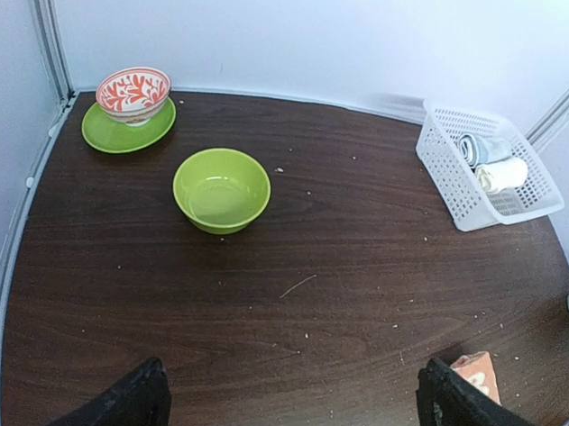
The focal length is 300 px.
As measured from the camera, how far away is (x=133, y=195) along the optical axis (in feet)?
1.198

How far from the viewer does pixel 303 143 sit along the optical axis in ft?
1.598

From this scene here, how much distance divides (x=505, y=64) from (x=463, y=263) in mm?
464

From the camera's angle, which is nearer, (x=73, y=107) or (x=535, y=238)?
(x=73, y=107)

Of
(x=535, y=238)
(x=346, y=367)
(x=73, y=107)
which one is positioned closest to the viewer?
(x=346, y=367)

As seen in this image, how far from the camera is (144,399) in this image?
0.074 meters

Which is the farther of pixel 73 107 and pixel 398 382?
pixel 73 107

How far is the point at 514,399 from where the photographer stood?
12.72 inches

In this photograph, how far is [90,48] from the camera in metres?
0.406

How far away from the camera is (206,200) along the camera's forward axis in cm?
37.5

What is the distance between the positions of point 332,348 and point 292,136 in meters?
0.330

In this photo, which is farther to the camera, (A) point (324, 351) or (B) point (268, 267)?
(B) point (268, 267)

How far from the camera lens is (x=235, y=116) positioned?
485 millimetres

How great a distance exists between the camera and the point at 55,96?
432 millimetres

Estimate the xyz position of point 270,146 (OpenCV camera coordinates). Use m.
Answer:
(-0.021, -0.104, 0.467)

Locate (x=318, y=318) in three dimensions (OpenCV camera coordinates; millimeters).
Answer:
(40, 123, 339)

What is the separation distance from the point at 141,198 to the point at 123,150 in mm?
78

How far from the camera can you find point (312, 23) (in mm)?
440

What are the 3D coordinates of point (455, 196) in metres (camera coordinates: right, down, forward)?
(0.288, -0.029, 0.455)

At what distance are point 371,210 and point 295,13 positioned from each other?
13.41 inches

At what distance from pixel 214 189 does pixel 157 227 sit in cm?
8.8

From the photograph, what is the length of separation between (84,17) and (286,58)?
364 mm

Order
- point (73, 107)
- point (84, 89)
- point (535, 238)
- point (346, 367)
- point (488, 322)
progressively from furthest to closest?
1. point (535, 238)
2. point (84, 89)
3. point (73, 107)
4. point (488, 322)
5. point (346, 367)
